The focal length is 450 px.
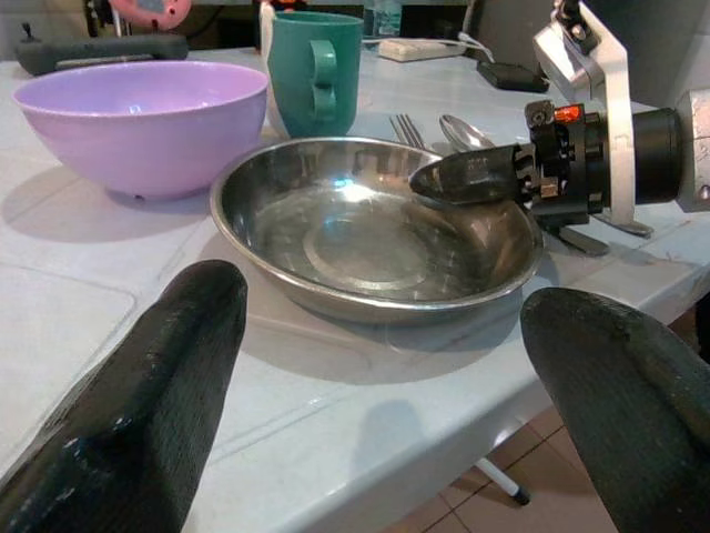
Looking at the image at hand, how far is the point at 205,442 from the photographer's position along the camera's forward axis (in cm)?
7.9

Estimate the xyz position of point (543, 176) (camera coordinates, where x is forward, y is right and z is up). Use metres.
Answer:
(0.227, 0.093, 0.045)

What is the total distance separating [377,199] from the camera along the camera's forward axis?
0.936 feet

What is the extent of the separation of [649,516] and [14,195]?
1.147 feet

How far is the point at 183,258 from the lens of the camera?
0.765 ft

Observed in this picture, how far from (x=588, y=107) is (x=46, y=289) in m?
0.29

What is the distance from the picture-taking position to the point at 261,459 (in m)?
0.14

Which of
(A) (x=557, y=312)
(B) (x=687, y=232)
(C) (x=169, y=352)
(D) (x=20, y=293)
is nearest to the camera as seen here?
(C) (x=169, y=352)

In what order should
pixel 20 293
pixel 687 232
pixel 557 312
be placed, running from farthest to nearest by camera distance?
pixel 687 232 → pixel 20 293 → pixel 557 312

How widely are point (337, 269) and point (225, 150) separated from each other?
9.9 cm

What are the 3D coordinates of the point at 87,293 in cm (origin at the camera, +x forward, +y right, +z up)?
(20.7, -12.6, -1.4)

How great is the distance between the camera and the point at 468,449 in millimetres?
172

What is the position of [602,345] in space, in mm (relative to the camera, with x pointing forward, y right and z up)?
(74, 40, -13)

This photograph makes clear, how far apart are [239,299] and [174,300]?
0.02m

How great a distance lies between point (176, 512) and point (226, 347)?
2.9cm

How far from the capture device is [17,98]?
0.25 m

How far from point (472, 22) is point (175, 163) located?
0.91 metres

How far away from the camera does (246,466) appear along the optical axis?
0.461 ft

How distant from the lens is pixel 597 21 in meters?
0.21

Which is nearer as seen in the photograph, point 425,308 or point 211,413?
point 211,413

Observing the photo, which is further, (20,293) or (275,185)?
(275,185)

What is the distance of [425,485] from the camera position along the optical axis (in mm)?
165

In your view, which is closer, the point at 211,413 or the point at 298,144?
the point at 211,413
